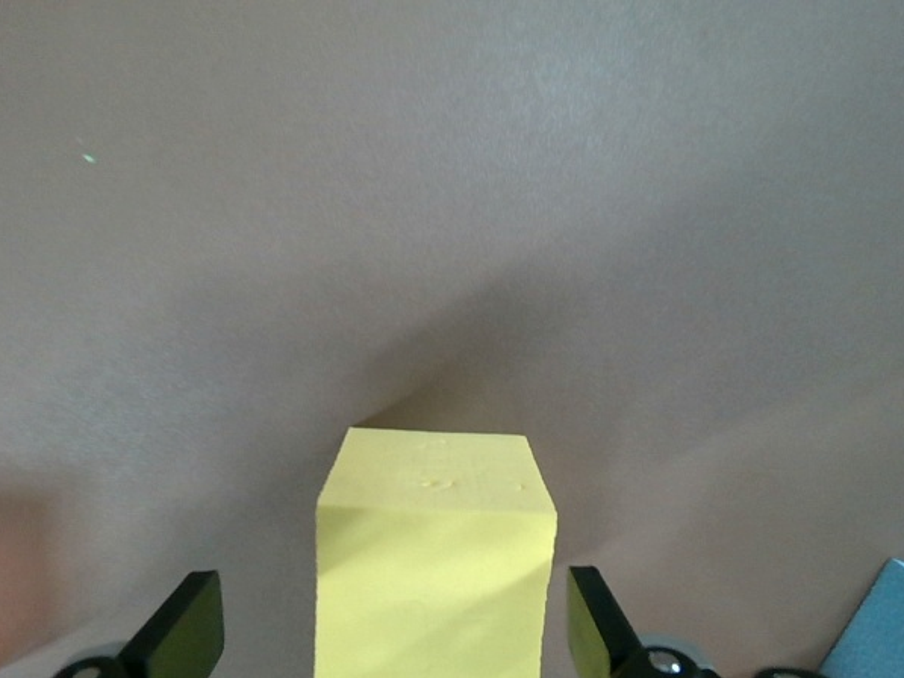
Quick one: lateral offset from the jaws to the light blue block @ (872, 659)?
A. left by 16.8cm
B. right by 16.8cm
B. right by 16.8cm
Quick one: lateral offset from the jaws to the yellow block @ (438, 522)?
right by 1.2cm
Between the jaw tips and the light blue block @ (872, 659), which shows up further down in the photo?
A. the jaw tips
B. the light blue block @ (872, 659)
B. the light blue block @ (872, 659)
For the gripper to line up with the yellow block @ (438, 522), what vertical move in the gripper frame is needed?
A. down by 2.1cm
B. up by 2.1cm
B. up by 2.1cm
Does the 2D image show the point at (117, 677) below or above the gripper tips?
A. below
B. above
A. below
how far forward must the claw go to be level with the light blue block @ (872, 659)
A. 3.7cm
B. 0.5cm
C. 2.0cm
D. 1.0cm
A. 3.7cm
